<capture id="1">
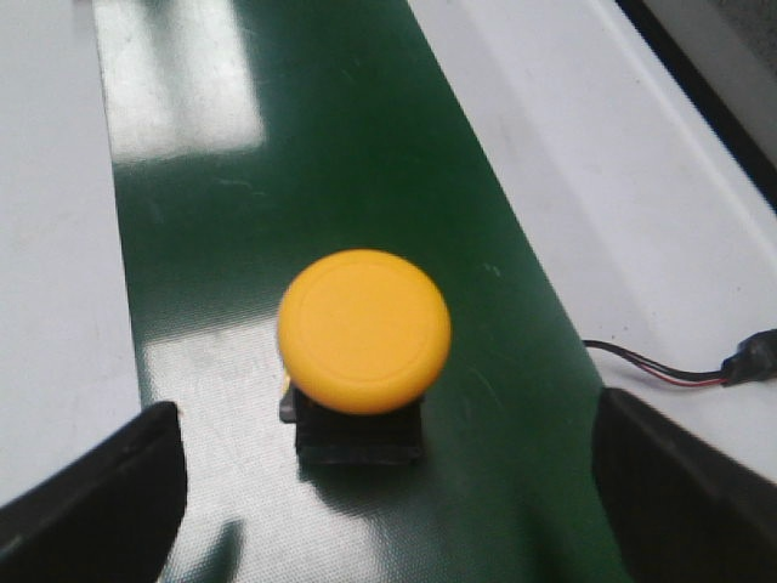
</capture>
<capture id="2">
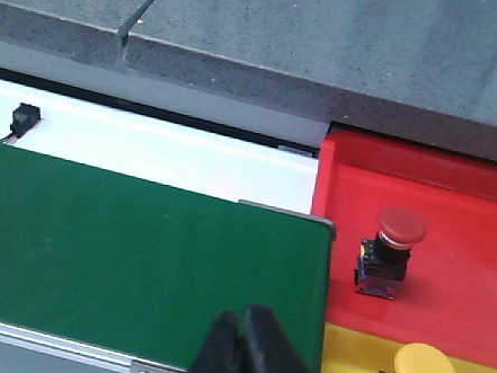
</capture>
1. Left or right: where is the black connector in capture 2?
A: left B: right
A
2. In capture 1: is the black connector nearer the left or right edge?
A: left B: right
B
